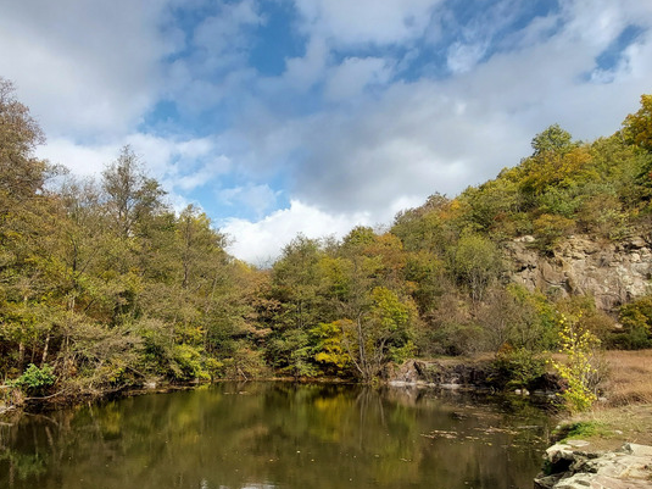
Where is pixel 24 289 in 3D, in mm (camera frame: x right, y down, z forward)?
(-11169, 1673, 15224)

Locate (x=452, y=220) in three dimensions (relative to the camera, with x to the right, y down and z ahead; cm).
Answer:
(1309, -210, 5254)

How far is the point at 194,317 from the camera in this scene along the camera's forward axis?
1050 inches

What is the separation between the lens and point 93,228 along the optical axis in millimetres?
20562

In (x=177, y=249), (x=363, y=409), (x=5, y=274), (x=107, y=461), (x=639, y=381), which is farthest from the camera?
(x=177, y=249)

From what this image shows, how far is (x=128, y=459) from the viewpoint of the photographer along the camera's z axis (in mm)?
10930

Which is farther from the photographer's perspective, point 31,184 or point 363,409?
point 363,409

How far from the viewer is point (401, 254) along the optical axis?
46900mm

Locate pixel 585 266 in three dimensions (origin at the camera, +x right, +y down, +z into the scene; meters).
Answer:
(20.26, 2.24, 40.05)

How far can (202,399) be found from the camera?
22.5 metres

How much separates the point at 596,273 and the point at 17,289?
4029cm

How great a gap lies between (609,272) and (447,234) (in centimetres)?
1376

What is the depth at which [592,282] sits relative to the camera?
3925 centimetres

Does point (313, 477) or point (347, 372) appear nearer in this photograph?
point (313, 477)

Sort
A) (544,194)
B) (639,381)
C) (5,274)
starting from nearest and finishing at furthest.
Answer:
(5,274), (639,381), (544,194)

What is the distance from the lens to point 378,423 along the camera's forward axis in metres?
18.2

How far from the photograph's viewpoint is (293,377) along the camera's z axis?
120 ft

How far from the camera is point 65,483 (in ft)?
28.2

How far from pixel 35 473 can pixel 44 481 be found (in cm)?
62

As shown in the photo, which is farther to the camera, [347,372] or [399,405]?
[347,372]

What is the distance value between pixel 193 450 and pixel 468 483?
750 centimetres

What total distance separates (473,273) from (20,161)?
35.7 m

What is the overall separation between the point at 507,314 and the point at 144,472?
26.9m
